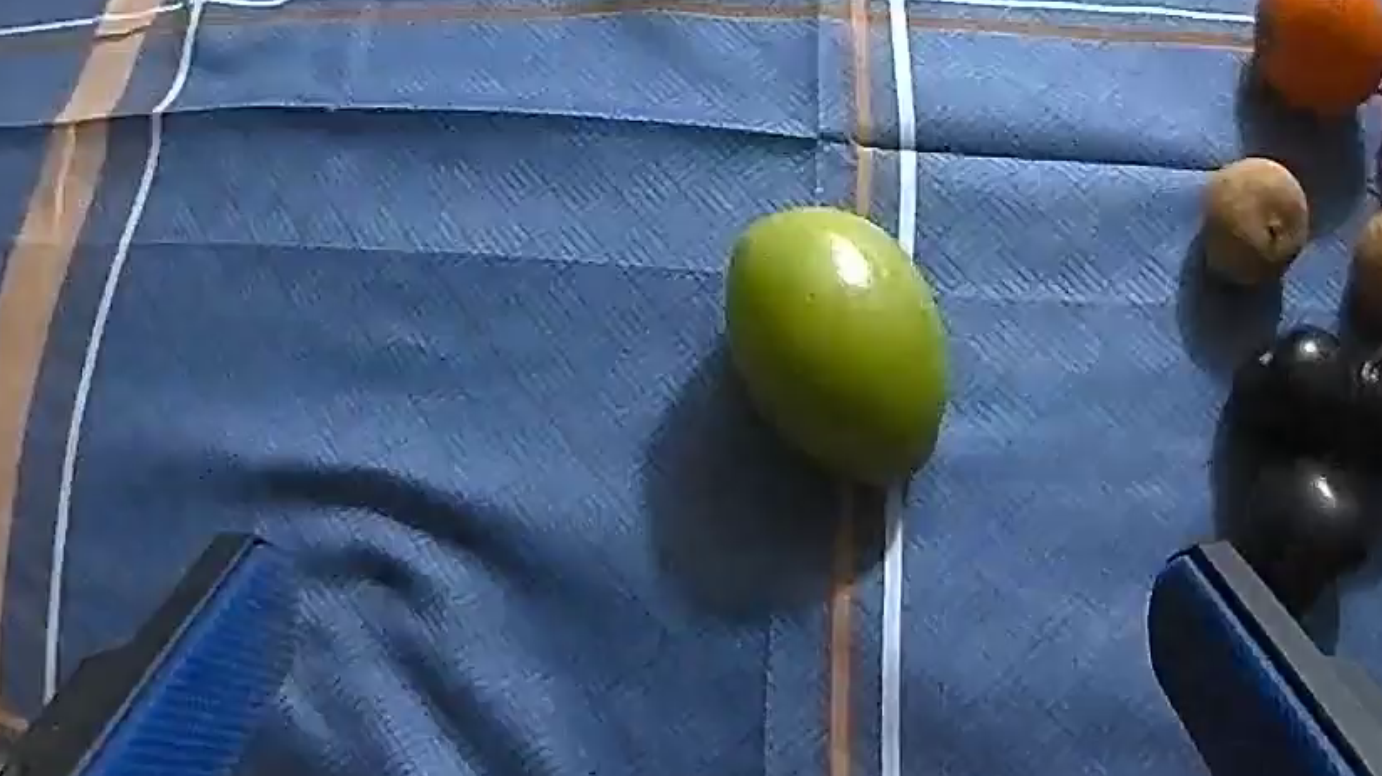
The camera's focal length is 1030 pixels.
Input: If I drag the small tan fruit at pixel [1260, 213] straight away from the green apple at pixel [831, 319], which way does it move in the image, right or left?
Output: Right
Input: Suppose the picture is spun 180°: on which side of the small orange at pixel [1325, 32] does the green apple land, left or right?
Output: Right
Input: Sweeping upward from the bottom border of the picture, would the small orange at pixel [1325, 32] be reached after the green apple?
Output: Yes
